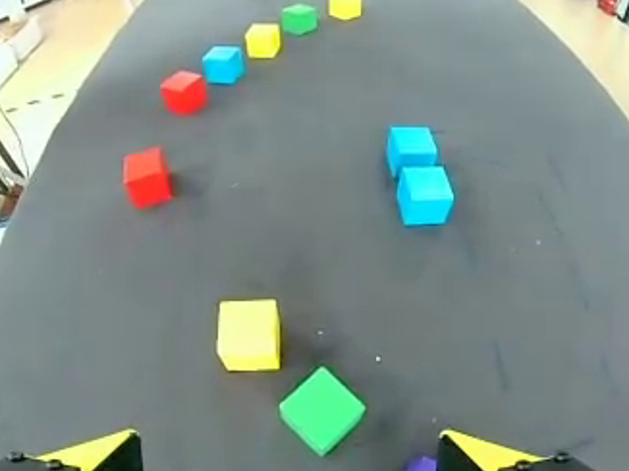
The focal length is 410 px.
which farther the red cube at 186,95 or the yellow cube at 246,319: red cube
